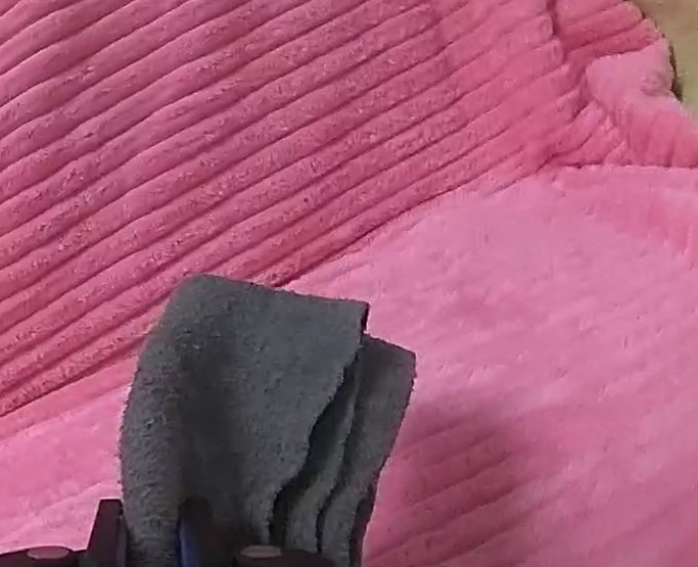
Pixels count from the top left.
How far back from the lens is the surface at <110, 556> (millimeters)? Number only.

99

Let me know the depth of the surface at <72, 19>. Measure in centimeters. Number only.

39.8

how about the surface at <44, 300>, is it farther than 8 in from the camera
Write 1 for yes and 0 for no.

1

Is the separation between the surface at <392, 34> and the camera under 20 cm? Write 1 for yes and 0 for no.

0

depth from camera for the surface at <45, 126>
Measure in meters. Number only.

0.401

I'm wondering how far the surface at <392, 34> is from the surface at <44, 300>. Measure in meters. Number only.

0.269

